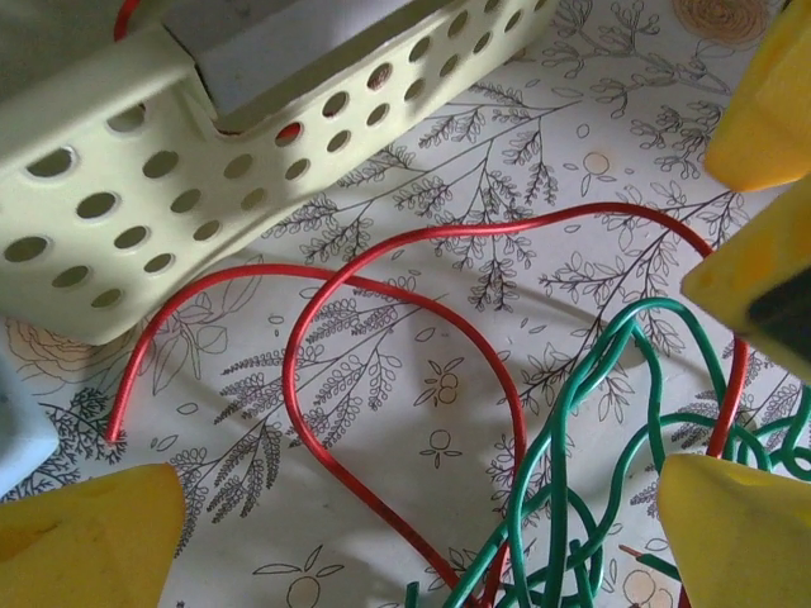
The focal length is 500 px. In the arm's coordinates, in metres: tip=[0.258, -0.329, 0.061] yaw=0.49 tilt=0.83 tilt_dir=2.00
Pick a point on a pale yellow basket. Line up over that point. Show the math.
Pale yellow basket: at (128, 193)
Going straight down, the gripper lands at: (408, 489)
Offset right in the picture: about -0.058 m
Offset up in the picture: about 0.056 m
Picture right, in the arm's axes = (cos(yaw), sin(yaw)) = (cos(0.49), sin(0.49)) = (0.882, 0.471)
Picture up, in the arm's axes = (-sin(yaw), cos(yaw)) = (-0.471, 0.882)
Move = offset right * picture right + offset up * picture up = -0.058 * (0.882, 0.471) + 0.056 * (-0.471, 0.882) = (-0.078, 0.022) m
New position = tip + move = (0.258, -0.329) + (-0.078, 0.022) = (0.180, -0.307) m
Distance to move = sqrt((-0.078)^2 + 0.022^2) = 0.081 m
Lined up already (within 0.02 m)? 0.081 >= 0.02, so no
